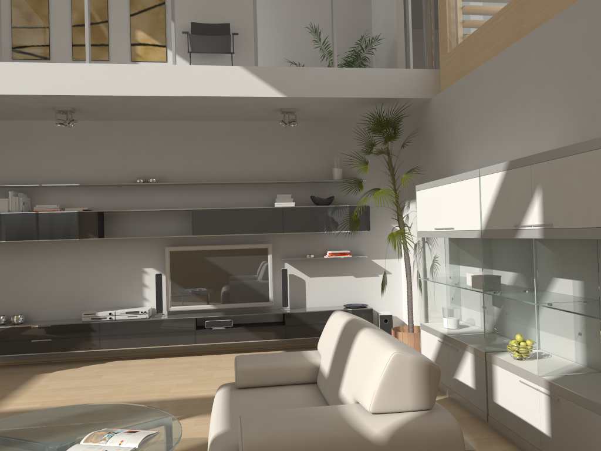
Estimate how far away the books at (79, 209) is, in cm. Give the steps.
Endpoints: (64, 210), (91, 210)
True span ≈ 29.1 cm
Apparent span = 91 - 64 = 27 px
Focal length ≈ 520 px
Distance from the camera = focal length · true span / apparent span = 520 · 29.1 / 27 = 560.4 cm
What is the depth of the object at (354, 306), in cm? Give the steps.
Endpoints: (343, 306), (367, 306)
True span ≈ 29.0 cm
Apparent span = 367 - 343 = 24 px
Distance from the camera = focal length · true span / apparent span = 520 · 29.0 / 24 = 628.3 cm
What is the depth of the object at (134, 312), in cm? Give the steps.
Endpoints: (115, 311), (152, 311)
True span ≈ 41.2 cm
Apparent span = 152 - 115 = 37 px
Distance from the camera = focal length · true span / apparent span = 520 · 41.2 / 37 = 579.0 cm
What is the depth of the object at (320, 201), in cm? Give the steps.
Endpoints: (310, 197), (334, 198)
True span ≈ 28.8 cm
Apparent span = √((334 - 310)² + (198 - 197)²) = 24 px
Distance from the camera = focal length · true span / apparent span = 520 · 28.8 / 24 = 624.0 cm
